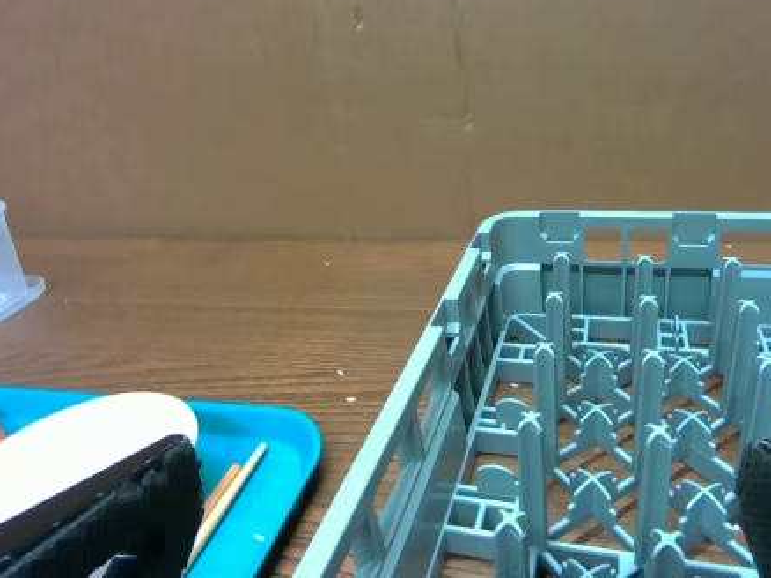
The teal tray located at x=234, y=425 lies ahead of the gripper tips, along the gripper axis, by 8.9 inches.
Relative to the end effector, the white plate located at x=78, y=439 falls on the left.
For alignment with the teal tray located at x=234, y=425, the direction of travel is left.
The white plate located at x=78, y=439 lies ahead of the gripper tips, along the gripper axis, by 7.4 inches.
